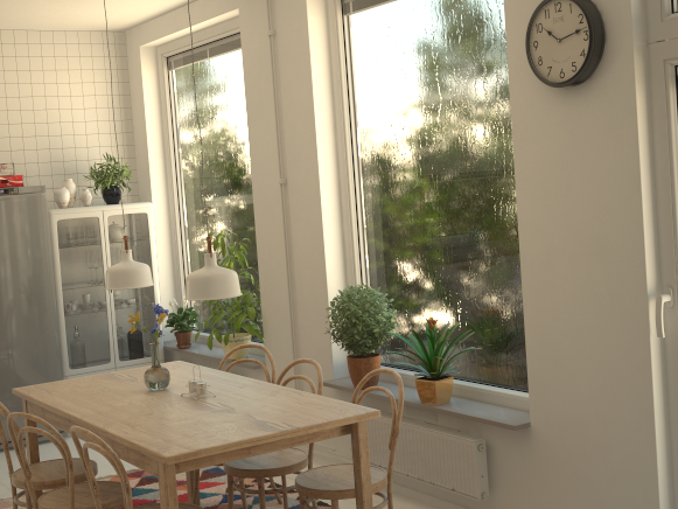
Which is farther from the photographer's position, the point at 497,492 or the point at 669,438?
the point at 497,492

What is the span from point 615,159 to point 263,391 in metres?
1.75

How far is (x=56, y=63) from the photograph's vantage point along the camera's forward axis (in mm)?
7530

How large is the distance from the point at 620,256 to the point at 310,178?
7.30 ft

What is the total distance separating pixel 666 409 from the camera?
4.04m

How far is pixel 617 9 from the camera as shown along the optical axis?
3.95m

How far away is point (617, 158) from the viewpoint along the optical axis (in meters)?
4.02

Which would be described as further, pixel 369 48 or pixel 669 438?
pixel 369 48

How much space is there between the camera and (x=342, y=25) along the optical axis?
18.8ft

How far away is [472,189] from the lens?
500 cm

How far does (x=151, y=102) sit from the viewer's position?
7.70 m

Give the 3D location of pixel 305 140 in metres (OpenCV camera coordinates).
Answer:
(-0.19, -0.65, 5.86)

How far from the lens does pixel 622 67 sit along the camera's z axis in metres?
3.96

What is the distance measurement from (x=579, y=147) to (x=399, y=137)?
1.42 meters

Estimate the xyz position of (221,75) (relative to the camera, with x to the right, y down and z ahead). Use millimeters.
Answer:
(-801, -1218, 6987)

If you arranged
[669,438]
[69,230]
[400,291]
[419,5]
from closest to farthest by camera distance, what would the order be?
[669,438] < [419,5] < [400,291] < [69,230]

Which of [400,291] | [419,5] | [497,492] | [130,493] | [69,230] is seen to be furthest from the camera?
[69,230]

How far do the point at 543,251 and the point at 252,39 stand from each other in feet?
8.66

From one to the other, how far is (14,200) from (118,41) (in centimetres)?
164

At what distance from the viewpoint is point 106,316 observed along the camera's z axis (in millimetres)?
7311

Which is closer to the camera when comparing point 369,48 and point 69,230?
point 369,48

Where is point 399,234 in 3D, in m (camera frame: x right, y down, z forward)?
(0.32, -0.11, 5.51)

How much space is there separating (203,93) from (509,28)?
3.27m
